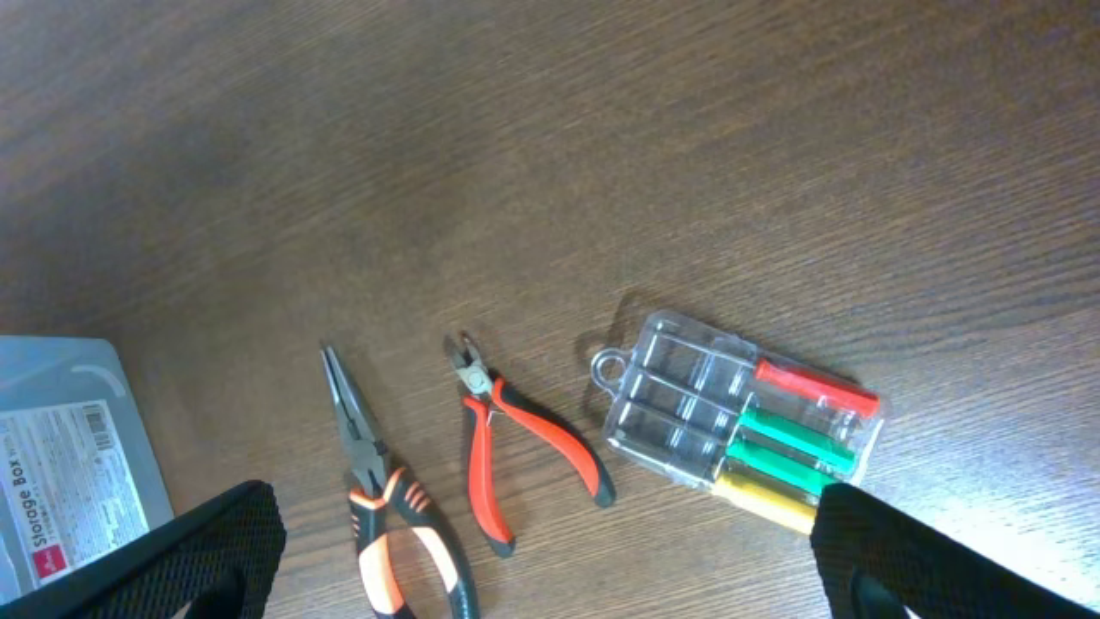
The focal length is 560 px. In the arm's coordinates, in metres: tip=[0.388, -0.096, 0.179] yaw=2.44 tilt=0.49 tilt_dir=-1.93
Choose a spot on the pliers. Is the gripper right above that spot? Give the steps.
Pliers: pixel (391, 489)
Spot straight below the gripper: (612, 391)
Error right in the picture: about -0.111 m
Error up in the picture: about -0.051 m
Picture right, in the arm's axes = (cos(yaw), sin(yaw)) = (cos(2.44), sin(2.44)) = (-0.764, 0.645)
Picture up, in the arm's axes = (-sin(yaw), cos(yaw)) = (-0.645, -0.764)
Move = error right * picture right + error up * picture up = -0.111 * (-0.764, 0.645) + (-0.051) * (-0.645, -0.764) = (0.118, -0.033) m
New position = tip + move = (0.388, -0.096) + (0.118, -0.033) = (0.506, -0.129) m
Length of the move = sqrt(0.118^2 + (-0.033)^2) = 0.123 m
Lined up (within 0.02 m)? 0.123 >= 0.02, so no
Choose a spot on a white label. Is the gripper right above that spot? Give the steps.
White label: pixel (71, 492)
Spot straight below the gripper: (612, 391)
Error right in the picture: about -0.257 m
Error up in the picture: about -0.051 m
Picture right, in the arm's axes = (cos(yaw), sin(yaw)) = (cos(2.44), sin(2.44)) = (-0.764, 0.645)
Picture up, in the arm's axes = (-sin(yaw), cos(yaw)) = (-0.645, -0.764)
Move = error right * picture right + error up * picture up = -0.257 * (-0.764, 0.645) + (-0.051) * (-0.645, -0.764) = (0.229, -0.127) m
New position = tip + move = (0.388, -0.096) + (0.229, -0.127) = (0.617, -0.223) m
Length of the move = sqrt(0.229^2 + (-0.127)^2) = 0.262 m
Lined up (within 0.02 m)? 0.262 >= 0.02, so no
